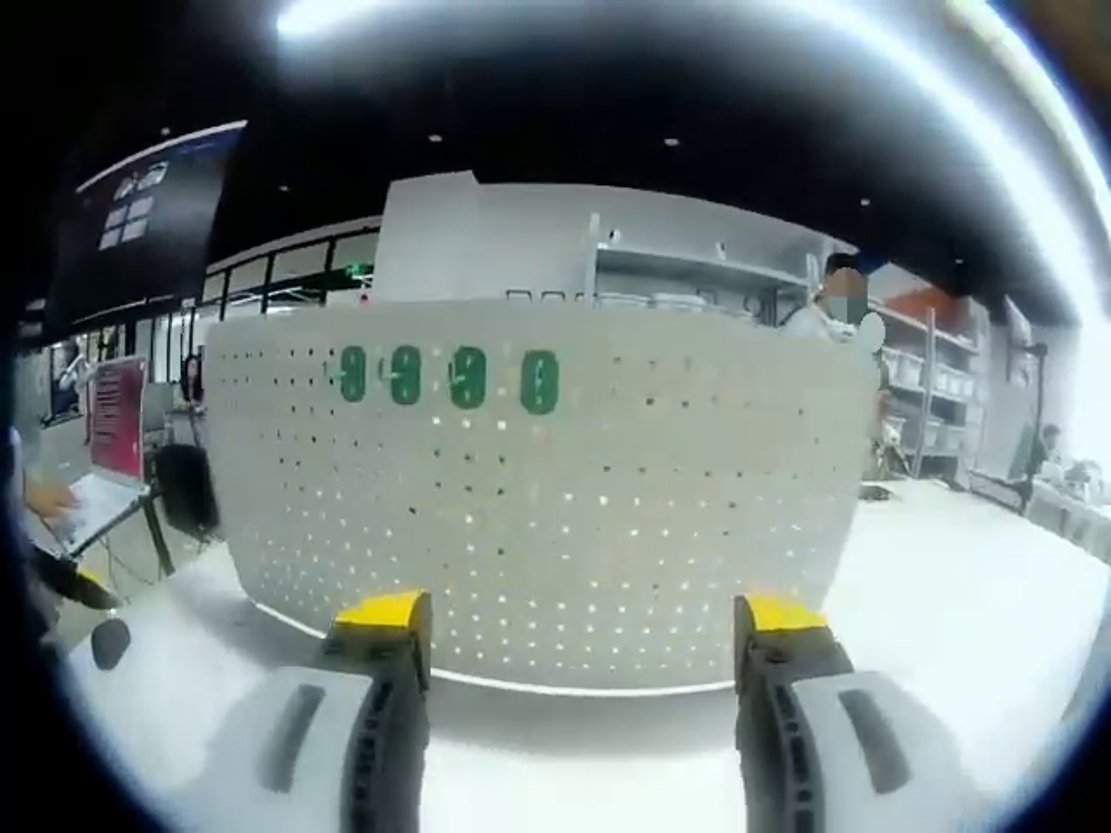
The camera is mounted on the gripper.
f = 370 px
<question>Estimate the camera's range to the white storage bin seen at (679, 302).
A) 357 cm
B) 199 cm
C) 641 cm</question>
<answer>B</answer>
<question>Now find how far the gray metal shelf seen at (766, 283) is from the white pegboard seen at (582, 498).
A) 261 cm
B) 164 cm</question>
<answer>A</answer>
